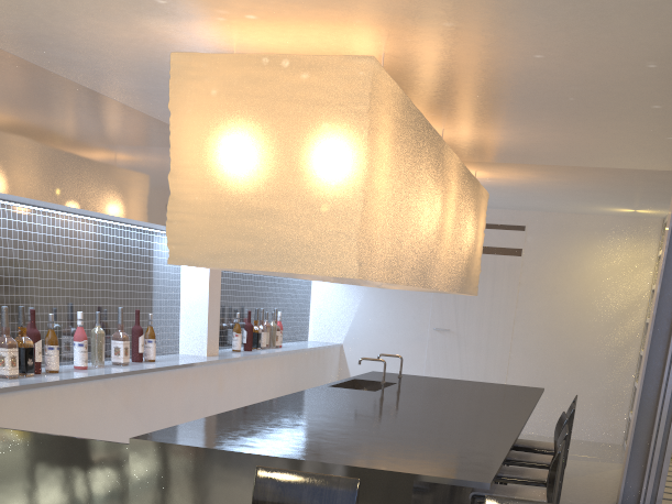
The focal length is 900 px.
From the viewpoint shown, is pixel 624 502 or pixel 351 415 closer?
pixel 351 415

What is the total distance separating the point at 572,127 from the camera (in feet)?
9.77

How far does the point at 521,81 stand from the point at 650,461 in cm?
166

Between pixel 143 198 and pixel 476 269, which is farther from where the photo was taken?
pixel 476 269

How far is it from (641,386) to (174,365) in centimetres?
174

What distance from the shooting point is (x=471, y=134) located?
3247 millimetres

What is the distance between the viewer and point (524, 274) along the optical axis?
5.49m

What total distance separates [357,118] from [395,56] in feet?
1.08

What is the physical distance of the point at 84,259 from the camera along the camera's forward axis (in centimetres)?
320

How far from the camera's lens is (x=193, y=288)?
394cm

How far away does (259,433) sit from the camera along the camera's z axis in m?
2.26

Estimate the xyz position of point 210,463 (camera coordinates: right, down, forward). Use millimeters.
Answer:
(-278, 444, 1983)

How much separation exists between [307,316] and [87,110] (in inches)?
115

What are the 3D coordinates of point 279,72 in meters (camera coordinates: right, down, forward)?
(-0.12, -0.34, 2.11)

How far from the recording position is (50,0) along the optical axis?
2119mm

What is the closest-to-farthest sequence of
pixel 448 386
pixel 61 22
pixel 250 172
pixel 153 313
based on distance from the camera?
pixel 250 172 → pixel 61 22 → pixel 153 313 → pixel 448 386

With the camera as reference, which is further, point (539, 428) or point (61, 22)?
point (539, 428)

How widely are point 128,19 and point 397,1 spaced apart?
617mm

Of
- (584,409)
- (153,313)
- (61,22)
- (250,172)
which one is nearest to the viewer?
(250,172)

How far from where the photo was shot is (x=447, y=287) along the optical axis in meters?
3.32

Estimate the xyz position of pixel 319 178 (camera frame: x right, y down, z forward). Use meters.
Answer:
(-0.03, -0.14, 2.08)

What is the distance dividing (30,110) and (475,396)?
1.86 meters

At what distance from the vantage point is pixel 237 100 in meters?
2.13
